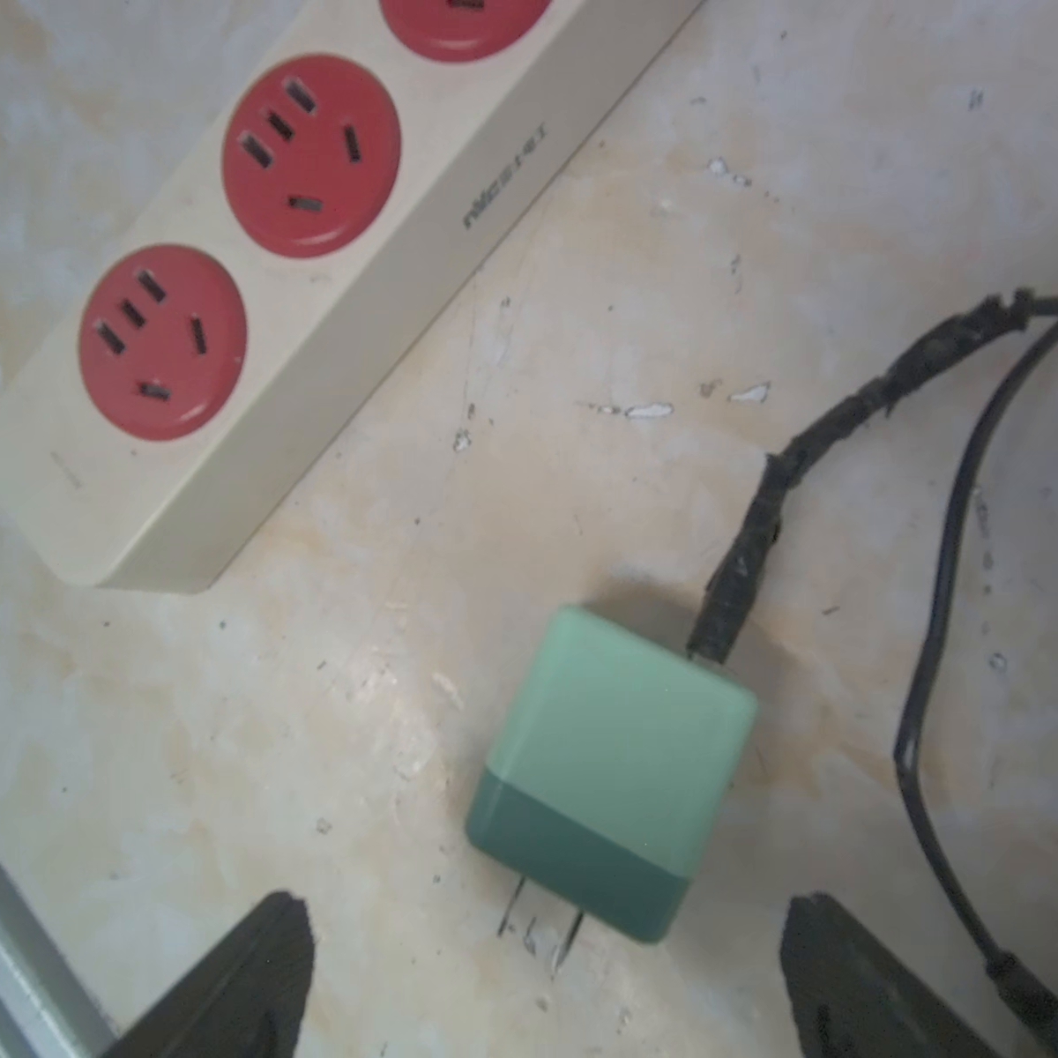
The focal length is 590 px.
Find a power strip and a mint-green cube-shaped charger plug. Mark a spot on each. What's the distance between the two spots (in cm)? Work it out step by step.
Power strip: at (173, 409), depth ≈ 11.7 cm
Mint-green cube-shaped charger plug: at (614, 758), depth ≈ 10.2 cm
Gap across the image ≈ 10.4 cm
Depth gap = 11.7 - 10.2 = 1.5 cm
Distance = √(gap across the image² + depth gap²) = √(10.4² + 1.5²) = 10.5 cm
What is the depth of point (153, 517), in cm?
12.0
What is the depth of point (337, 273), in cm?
11.6
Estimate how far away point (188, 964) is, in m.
0.144
